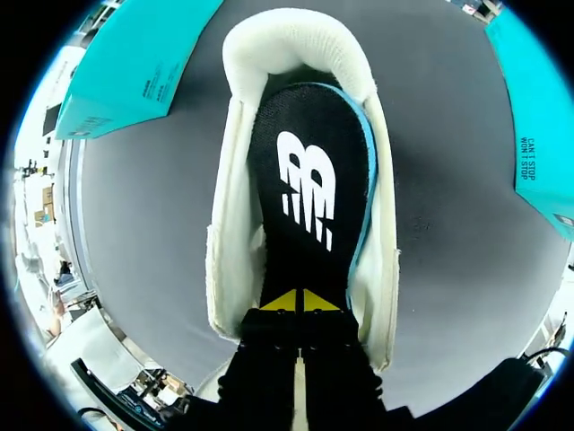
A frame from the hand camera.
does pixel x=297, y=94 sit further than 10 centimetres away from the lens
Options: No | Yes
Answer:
No
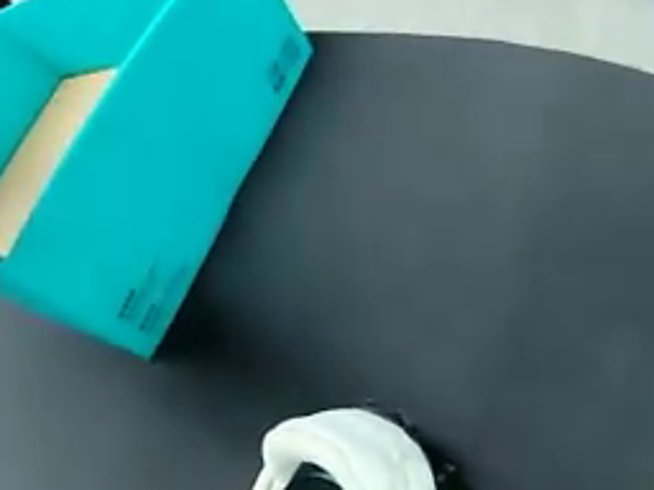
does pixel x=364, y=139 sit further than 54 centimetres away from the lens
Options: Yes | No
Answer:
No
